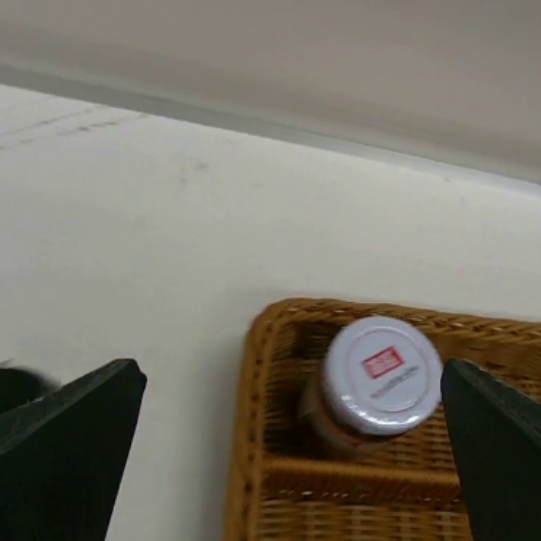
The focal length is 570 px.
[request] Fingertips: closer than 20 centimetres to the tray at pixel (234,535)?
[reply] Yes
